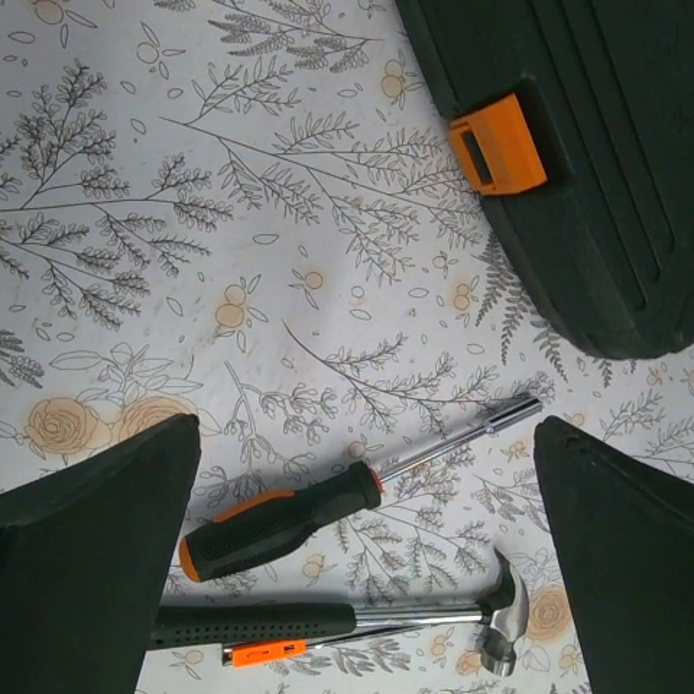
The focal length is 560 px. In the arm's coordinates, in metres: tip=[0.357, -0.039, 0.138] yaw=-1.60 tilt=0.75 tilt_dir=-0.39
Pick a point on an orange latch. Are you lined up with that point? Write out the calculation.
Orange latch: at (492, 140)
Going straight down, the gripper lands at: (284, 345)
Offset right in the image ~ 0.078 m
Offset up in the image ~ 0.089 m
Image right, in the arm's axes = (cos(yaw), sin(yaw)) = (cos(-1.60), sin(-1.60)) = (-0.029, -1.000)
Image up, in the arm's axes = (-sin(yaw), cos(yaw)) = (1.000, -0.029)
Move = offset right * image right + offset up * image up = 0.078 * (-0.029, -1.000) + 0.089 * (1.000, -0.029) = (0.087, -0.081) m
Goal = tip + move = (0.357, -0.039) + (0.087, -0.081) = (0.444, -0.120) m
Length of the move = sqrt(0.087**2 + (-0.081)**2) = 0.119 m
Lined up (within 0.02 m)? 0.119 >= 0.02, so no
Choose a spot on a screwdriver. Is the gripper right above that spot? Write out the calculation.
Screwdriver: at (263, 528)
Going straight down, the gripper lands at: (284, 345)
Offset right in the image ~ -0.016 m
Offset up in the image ~ -0.078 m
Image right, in the arm's axes = (cos(yaw), sin(yaw)) = (cos(-1.60), sin(-1.60)) = (-0.029, -1.000)
Image up, in the arm's axes = (-sin(yaw), cos(yaw)) = (1.000, -0.029)
Move = offset right * image right + offset up * image up = -0.016 * (-0.029, -1.000) + (-0.078) * (1.000, -0.029) = (-0.078, 0.018) m
Goal = tip + move = (0.357, -0.039) + (-0.078, 0.018) = (0.279, -0.021) m
Length of the move = sqrt((-0.078)**2 + 0.018**2) = 0.080 m
Lined up (within 0.02 m)? 0.080 >= 0.02, so no
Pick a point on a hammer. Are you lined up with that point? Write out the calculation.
Hammer: at (256, 635)
Going straight down, the gripper lands at: (284, 345)
Offset right in the image ~ -0.021 m
Offset up in the image ~ -0.143 m
Image right, in the arm's axes = (cos(yaw), sin(yaw)) = (cos(-1.60), sin(-1.60)) = (-0.029, -1.000)
Image up, in the arm's axes = (-sin(yaw), cos(yaw)) = (1.000, -0.029)
Move = offset right * image right + offset up * image up = -0.021 * (-0.029, -1.000) + (-0.143) * (1.000, -0.029) = (-0.142, 0.025) m
Goal = tip + move = (0.357, -0.039) + (-0.142, 0.025) = (0.215, -0.014) m
Length of the move = sqrt((-0.142)**2 + 0.025**2) = 0.144 m
Lined up (within 0.02 m)? 0.144 >= 0.02, so no
